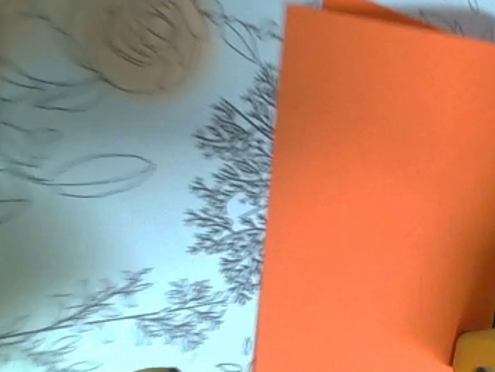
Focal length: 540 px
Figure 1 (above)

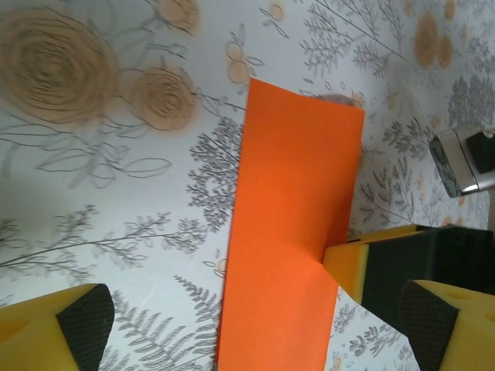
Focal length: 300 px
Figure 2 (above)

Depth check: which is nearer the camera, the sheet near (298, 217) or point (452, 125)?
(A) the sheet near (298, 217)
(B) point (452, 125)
A

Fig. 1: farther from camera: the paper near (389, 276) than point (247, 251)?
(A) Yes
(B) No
A

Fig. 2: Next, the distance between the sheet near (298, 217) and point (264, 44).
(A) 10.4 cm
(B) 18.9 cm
A

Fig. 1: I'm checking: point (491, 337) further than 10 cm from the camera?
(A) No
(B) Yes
B

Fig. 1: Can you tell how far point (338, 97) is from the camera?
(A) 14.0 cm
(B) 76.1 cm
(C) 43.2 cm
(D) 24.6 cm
A

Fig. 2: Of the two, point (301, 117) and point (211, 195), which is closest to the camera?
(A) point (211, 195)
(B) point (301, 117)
A

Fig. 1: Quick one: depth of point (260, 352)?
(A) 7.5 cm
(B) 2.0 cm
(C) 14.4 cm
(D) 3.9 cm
C

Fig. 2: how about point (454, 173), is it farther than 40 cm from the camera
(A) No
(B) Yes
A

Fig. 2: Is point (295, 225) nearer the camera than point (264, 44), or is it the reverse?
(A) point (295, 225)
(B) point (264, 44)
B

